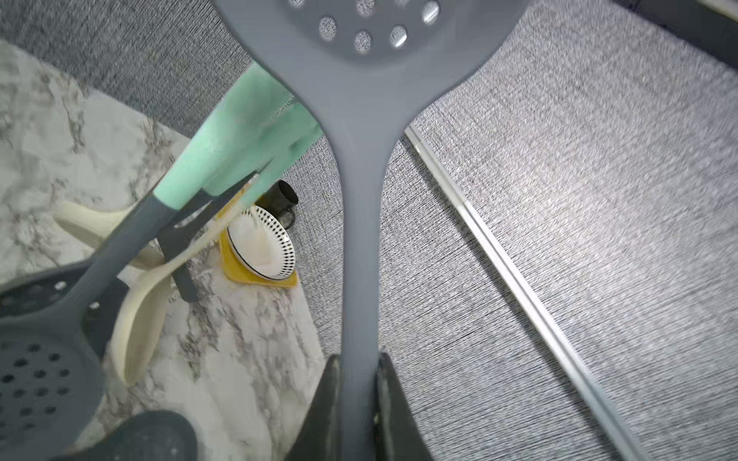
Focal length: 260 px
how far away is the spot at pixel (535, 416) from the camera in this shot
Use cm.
Roughly 45.2 cm.
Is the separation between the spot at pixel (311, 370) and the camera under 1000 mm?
Yes.
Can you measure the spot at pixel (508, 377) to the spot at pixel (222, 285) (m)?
Roughly 0.581 m.
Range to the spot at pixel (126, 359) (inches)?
Roughly 8.4 in.
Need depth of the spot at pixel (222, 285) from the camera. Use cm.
Roughly 52.4 cm.
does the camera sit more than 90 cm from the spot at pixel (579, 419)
No.
